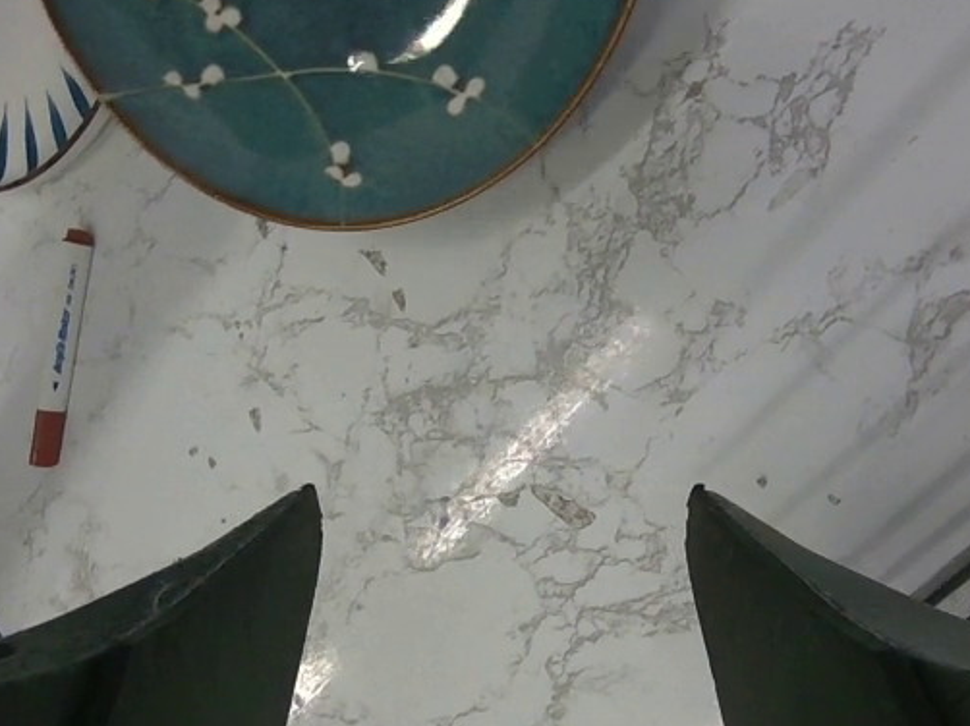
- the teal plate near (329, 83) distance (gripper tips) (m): 0.188
